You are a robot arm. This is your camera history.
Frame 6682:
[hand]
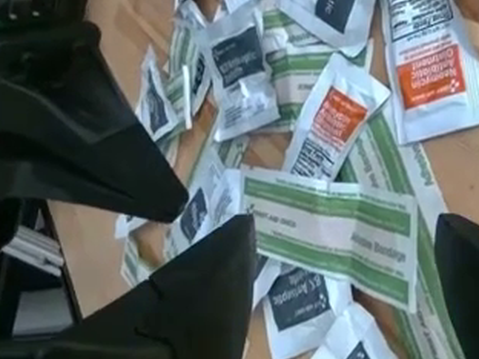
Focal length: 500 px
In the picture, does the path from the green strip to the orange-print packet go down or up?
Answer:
up
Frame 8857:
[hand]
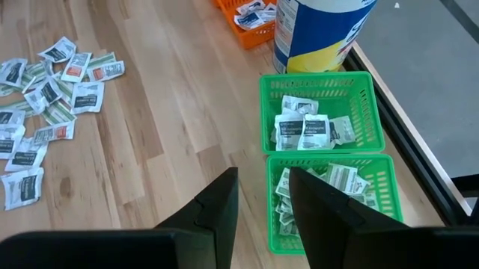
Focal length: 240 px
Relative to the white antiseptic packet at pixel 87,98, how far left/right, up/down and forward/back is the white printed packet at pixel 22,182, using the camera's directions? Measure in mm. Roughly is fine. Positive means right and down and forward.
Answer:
[-71, +132, -40]
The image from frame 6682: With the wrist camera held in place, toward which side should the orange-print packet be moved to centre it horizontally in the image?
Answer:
left
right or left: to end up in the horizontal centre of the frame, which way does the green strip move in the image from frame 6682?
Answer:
left
